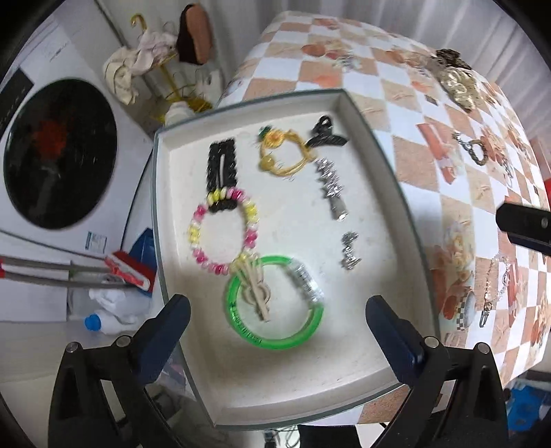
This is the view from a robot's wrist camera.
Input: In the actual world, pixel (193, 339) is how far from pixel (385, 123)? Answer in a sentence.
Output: A straight line from pixel (193, 339) to pixel (385, 123) would be 32.0 cm long.
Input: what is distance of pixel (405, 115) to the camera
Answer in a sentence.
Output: Pixel (405, 115) appears at a camera distance of 21.9 cm.
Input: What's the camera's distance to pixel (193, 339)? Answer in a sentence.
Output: The z-distance from the camera to pixel (193, 339) is 16.4 cm.
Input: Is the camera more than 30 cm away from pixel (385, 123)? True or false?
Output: False
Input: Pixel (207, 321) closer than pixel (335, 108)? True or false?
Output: True
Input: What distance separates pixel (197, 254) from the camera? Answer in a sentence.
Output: In this image, the depth of pixel (197, 254) is roughly 17.6 cm.
